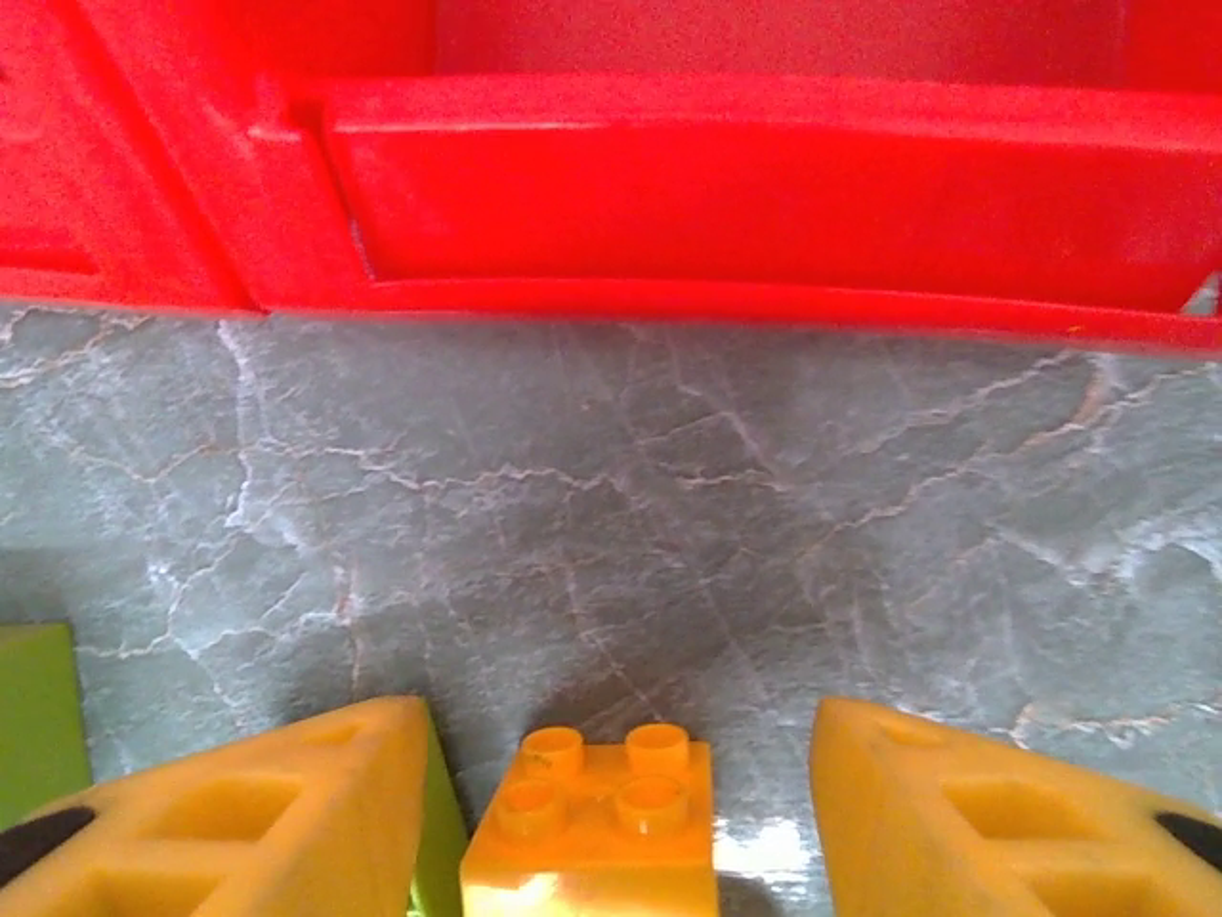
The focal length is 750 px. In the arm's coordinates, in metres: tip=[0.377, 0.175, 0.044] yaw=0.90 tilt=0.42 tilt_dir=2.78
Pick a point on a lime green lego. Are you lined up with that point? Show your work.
Lime green lego: pixel (44, 759)
Spot straight below the gripper: (644, 663)
Offset right in the image ≈ -0.099 m
Offset up in the image ≈ -0.016 m
Image right, in the arm's axes = (cos(yaw), sin(yaw)) = (cos(0.90), sin(0.90)) = (0.622, 0.783)
Image up, in the arm's axes = (-sin(yaw), cos(yaw)) = (-0.783, 0.622)
Move = offset right × image right + offset up × image up = -0.099 × (0.622, 0.783) + (-0.016) × (-0.783, 0.622) = (-0.049, -0.087) m
Goal = tip + move = (0.377, 0.175) + (-0.049, -0.087) = (0.328, 0.088) m
Length of the move = √((-0.049)² + (-0.087)²) = 0.100 m
Lined up (within 0.02 m)? 0.100 ≥ 0.02, so no
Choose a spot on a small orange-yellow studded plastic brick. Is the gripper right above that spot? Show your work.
Small orange-yellow studded plastic brick: pixel (596, 830)
Spot straight below the gripper: (644, 663)
Offset right in the image ≈ -0.004 m
Offset up in the image ≈ -0.014 m
Image right, in the arm's axes = (cos(yaw), sin(yaw)) = (cos(0.90), sin(0.90)) = (0.622, 0.783)
Image up, in the arm's axes = (-sin(yaw), cos(yaw)) = (-0.783, 0.622)
Move = offset right × image right + offset up × image up = -0.004 × (0.622, 0.783) + (-0.014) × (-0.783, 0.622) = (0.008, -0.012) m
Goal = tip + move = (0.377, 0.175) + (0.008, -0.012) = (0.385, 0.163) m
Length of the move = √(0.008² + (-0.012)²) = 0.014 m
Lined up (within 0.02 m)? 0.014 < 0.02, so yes
